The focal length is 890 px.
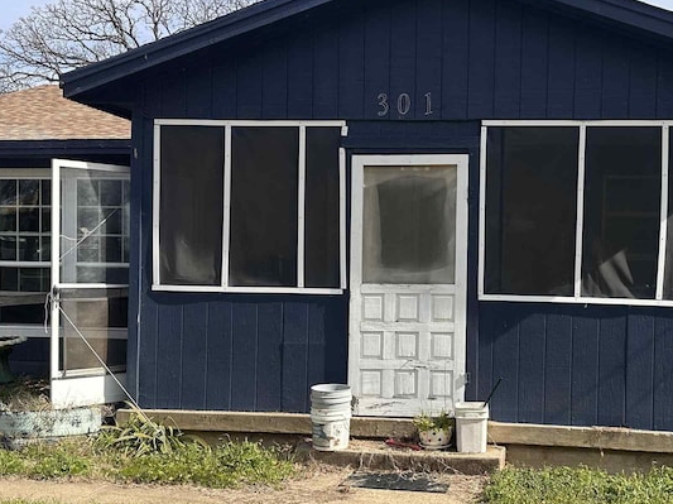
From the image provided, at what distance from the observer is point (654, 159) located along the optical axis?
6126 millimetres

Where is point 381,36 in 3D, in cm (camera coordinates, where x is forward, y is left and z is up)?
(668, -34, 159)

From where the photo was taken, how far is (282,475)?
20.0 feet

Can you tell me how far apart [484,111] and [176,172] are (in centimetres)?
239

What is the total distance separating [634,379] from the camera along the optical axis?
6.10 meters

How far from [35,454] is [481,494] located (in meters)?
3.25

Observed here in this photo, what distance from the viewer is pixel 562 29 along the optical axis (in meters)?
6.31

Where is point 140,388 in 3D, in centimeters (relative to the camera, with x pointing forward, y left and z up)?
(706, 148, -105)

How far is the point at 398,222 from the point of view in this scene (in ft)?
21.7

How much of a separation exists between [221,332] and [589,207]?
2901 mm

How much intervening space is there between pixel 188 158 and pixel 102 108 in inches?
37.5

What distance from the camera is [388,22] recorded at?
6669 mm

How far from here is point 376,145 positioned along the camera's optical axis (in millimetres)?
6609

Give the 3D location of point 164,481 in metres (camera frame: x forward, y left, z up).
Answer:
(6.09, 1.13, -1.53)

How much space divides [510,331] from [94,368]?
325cm

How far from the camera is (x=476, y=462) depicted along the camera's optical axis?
6049 millimetres

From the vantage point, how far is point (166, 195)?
23.2 feet

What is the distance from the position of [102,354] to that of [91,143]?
2876 mm
